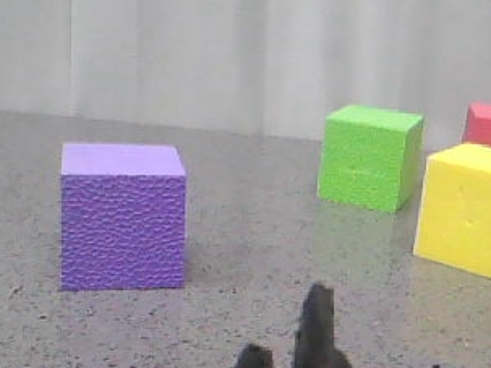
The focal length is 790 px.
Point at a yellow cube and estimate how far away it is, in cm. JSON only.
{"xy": [485, 208], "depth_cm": 45.5}
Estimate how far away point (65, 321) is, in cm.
36.5
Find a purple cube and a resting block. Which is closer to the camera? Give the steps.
Purple cube: at (122, 188), depth ≈ 38.5 cm
Resting block: at (373, 146), depth ≈ 55.8 cm
Comparison: 38.5 < 55.8
Closer: purple cube
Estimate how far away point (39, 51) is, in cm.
74.1
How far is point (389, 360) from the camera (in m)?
0.36
